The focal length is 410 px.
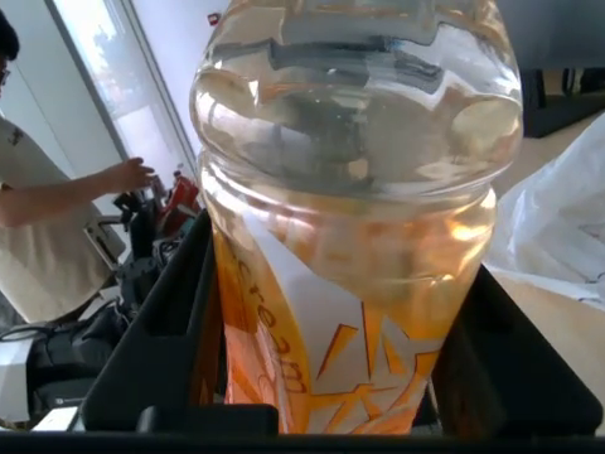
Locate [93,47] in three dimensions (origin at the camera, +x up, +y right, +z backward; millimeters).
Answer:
(1114, -1295, -2481)

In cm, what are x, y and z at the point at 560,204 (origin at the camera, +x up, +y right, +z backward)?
(2.6, 30.6, -50.0)

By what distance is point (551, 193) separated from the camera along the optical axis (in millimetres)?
495

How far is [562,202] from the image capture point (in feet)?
1.649

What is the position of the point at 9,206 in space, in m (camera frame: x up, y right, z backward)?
(0.045, -0.640, -0.867)

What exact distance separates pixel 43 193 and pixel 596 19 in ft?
3.684

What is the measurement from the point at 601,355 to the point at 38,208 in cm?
101.7

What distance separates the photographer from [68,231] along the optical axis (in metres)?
1.009

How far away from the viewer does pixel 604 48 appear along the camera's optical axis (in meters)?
0.682

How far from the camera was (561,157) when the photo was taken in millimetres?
498

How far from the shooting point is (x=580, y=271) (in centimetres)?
42.3

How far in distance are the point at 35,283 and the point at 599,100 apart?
1.295 m

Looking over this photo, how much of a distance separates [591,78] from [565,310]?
69.9 cm

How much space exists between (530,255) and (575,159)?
14.3 centimetres

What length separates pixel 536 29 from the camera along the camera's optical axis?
80.3cm

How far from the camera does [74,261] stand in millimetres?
1013

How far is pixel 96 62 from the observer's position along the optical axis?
8.264 ft
